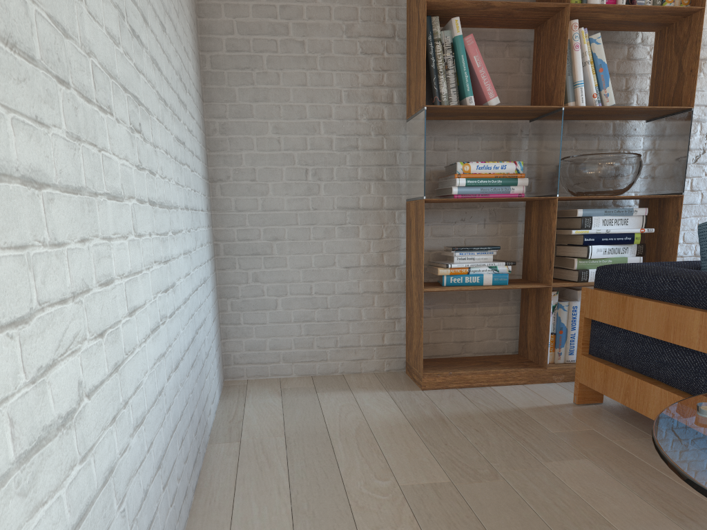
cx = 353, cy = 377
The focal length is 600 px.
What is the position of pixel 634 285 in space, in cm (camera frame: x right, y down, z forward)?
(108, -35, 230)

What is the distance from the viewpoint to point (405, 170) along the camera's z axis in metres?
3.16

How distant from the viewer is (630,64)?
3185 millimetres

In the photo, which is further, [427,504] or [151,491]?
[427,504]

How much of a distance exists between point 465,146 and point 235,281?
141 centimetres

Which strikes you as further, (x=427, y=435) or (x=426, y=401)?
(x=426, y=401)

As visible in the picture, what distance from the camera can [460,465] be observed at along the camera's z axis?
210cm

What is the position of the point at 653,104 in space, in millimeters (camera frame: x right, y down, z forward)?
(1569, -1426, 3148)

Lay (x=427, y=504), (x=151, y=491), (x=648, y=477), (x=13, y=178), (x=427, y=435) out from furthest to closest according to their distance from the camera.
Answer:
(x=427, y=435) > (x=648, y=477) > (x=427, y=504) > (x=151, y=491) > (x=13, y=178)

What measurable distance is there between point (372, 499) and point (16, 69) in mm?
1450

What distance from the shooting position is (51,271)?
30.0 inches

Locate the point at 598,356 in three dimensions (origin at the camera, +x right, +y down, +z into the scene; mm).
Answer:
(1061, -90, 2602)

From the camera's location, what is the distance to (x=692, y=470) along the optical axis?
40.4 inches

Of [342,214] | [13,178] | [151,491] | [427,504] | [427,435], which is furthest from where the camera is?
[342,214]

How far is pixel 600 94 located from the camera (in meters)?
2.88

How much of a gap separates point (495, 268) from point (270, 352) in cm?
127

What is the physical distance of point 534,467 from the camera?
2.07 meters

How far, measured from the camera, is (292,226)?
3149 millimetres

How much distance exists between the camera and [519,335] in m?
3.40

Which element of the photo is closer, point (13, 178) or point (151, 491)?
point (13, 178)

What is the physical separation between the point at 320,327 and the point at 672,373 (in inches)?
70.3

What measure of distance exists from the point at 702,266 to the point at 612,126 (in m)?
1.26

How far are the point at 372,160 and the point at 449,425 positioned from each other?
149 cm
